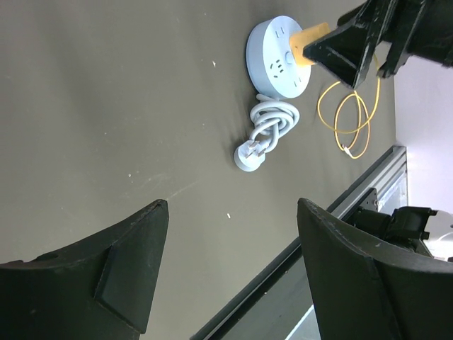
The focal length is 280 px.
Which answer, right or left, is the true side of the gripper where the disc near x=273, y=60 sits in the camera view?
Right

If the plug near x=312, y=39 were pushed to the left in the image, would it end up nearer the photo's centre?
Yes

